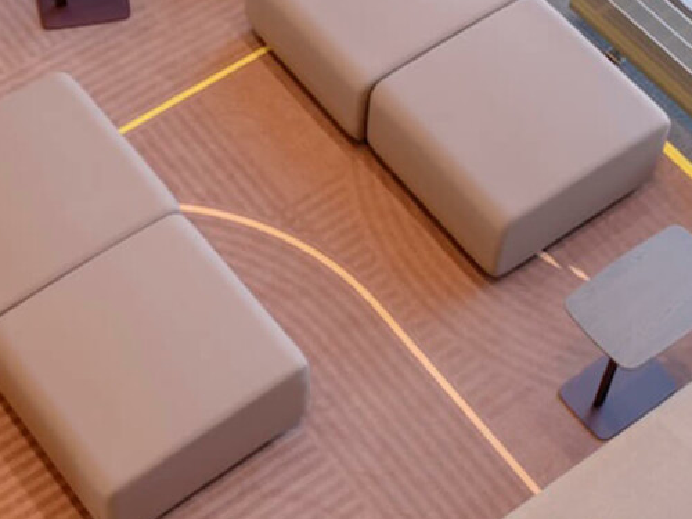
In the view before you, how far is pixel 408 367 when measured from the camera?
5836 millimetres

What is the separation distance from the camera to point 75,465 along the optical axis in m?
5.19

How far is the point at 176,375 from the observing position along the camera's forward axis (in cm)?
527

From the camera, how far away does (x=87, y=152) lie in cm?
570

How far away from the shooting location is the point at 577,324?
5448 mm

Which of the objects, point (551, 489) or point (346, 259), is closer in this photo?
point (551, 489)

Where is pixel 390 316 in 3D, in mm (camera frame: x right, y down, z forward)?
(158, 200, 5942)

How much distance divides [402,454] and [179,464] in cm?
83

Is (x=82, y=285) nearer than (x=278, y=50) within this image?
Yes

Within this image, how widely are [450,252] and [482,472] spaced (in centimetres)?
87

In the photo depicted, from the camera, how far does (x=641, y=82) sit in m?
6.62

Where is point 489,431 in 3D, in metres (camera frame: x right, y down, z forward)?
(0.48, 0.58, 5.72)

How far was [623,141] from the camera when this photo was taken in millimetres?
5890

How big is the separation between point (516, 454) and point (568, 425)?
21 cm

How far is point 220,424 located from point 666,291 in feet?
4.78

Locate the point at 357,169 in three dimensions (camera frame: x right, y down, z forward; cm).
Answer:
(4, -34, 627)

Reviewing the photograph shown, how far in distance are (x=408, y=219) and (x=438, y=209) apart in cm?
18

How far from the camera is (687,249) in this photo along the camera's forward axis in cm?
539

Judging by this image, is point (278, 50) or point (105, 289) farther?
point (278, 50)

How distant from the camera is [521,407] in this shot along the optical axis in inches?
227

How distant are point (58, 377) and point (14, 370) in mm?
163
